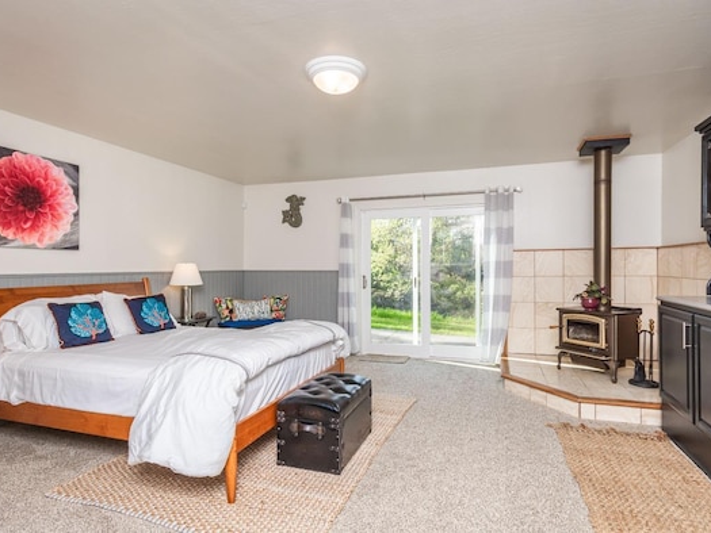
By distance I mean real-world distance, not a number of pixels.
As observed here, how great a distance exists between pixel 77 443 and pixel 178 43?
8.69 feet

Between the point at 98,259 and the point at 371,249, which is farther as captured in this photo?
the point at 371,249

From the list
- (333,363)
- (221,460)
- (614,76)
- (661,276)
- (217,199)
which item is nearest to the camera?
(221,460)

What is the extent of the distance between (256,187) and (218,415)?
175 inches

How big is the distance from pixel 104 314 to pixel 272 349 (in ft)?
5.70

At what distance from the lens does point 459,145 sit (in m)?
4.02

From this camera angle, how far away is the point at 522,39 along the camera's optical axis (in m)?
2.13

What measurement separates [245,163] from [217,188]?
0.95m

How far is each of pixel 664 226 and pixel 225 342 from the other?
446 cm

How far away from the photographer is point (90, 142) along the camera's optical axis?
385 cm

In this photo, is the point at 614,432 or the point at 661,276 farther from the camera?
the point at 661,276

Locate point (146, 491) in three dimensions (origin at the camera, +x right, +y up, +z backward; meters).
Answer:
(-1.10, -1.19, -2.23)

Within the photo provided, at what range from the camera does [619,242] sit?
4.46 meters

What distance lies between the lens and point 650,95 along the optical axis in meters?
2.82

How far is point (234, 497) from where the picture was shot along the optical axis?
2145 mm

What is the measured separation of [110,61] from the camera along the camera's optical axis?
94.4 inches

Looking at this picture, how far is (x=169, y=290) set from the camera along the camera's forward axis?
4714 millimetres

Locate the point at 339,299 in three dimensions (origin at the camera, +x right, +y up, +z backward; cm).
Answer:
(-21, -44, -546)

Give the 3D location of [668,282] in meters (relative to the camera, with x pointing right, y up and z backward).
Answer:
(3.15, -0.16, -4.02)

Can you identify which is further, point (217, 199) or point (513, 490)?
point (217, 199)

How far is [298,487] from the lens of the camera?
226 cm

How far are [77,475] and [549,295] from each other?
455 cm

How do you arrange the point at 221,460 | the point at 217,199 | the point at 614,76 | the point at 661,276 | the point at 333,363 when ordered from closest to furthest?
the point at 221,460 → the point at 614,76 → the point at 333,363 → the point at 661,276 → the point at 217,199
